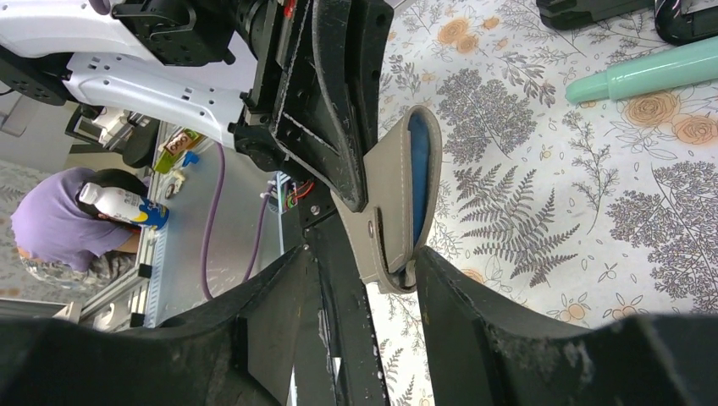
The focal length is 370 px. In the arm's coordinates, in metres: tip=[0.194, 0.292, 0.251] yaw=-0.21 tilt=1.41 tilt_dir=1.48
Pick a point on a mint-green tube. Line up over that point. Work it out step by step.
Mint-green tube: pixel (684, 65)
Going straight down, the gripper lands at: (519, 334)
Offset right in the picture: about 0.180 m
Offset up in the picture: about 0.194 m
Picture right, in the arm's axes = (cos(yaw), sin(yaw)) = (cos(-0.21), sin(-0.21)) = (0.978, -0.208)
Picture up, in the arm's axes = (-sin(yaw), cos(yaw)) = (0.208, 0.978)
Move = offset right * picture right + offset up * picture up = 0.180 * (0.978, -0.208) + 0.194 * (0.208, 0.978) = (0.216, 0.152) m
New position = tip + move = (0.194, 0.292) + (0.216, 0.152) = (0.410, 0.444) m
Distance to move = sqrt(0.216^2 + 0.152^2) = 0.264 m
Lined up before the move (within 0.02 m)? 0.264 >= 0.02, so no
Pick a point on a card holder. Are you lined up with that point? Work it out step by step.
Card holder: pixel (380, 227)
Going straight down, the gripper lands at: (519, 334)
Offset right in the picture: about -0.021 m
Offset up in the picture: about 0.036 m
Picture right, in the arm's axes = (cos(yaw), sin(yaw)) = (cos(-0.21), sin(-0.21)) = (0.978, -0.208)
Picture up, in the arm's axes = (-sin(yaw), cos(yaw)) = (0.208, 0.978)
Move = offset right * picture right + offset up * picture up = -0.021 * (0.978, -0.208) + 0.036 * (0.208, 0.978) = (-0.013, 0.040) m
New position = tip + move = (0.194, 0.292) + (-0.013, 0.040) = (0.181, 0.332) m
Distance to move = sqrt((-0.013)^2 + 0.040^2) = 0.042 m
Lined up (within 0.02 m)? 0.042 >= 0.02, so no
